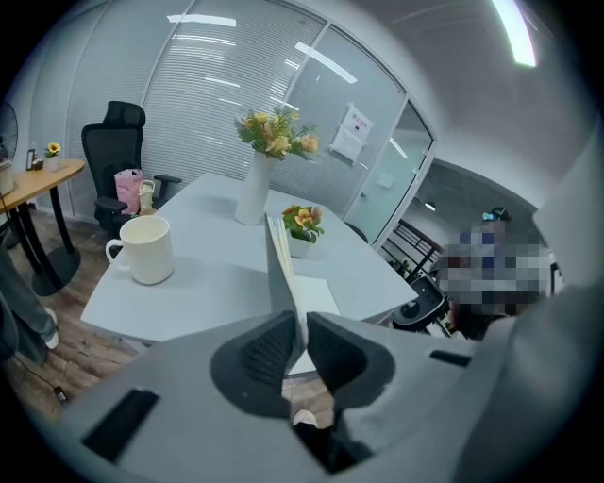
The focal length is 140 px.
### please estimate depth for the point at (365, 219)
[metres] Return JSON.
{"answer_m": 2.41}

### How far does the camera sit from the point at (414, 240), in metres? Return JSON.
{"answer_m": 2.07}

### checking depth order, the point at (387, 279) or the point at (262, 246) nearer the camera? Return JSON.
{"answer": "point at (262, 246)"}

